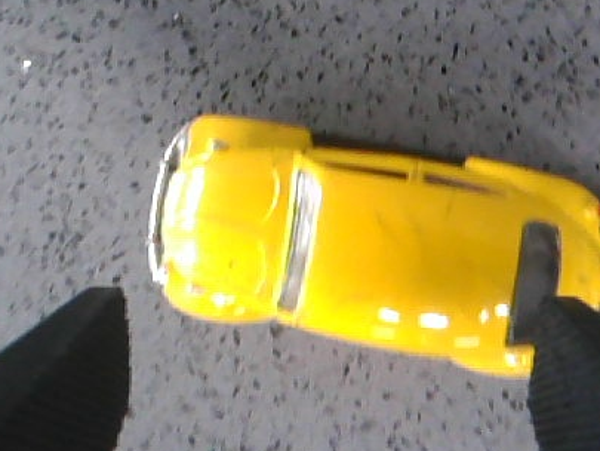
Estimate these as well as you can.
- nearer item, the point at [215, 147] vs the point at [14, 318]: point at [215, 147]
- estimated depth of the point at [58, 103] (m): 0.199
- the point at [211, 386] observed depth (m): 0.200
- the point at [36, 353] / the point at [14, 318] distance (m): 0.126
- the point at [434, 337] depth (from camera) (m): 0.152
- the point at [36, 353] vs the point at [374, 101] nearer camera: point at [36, 353]
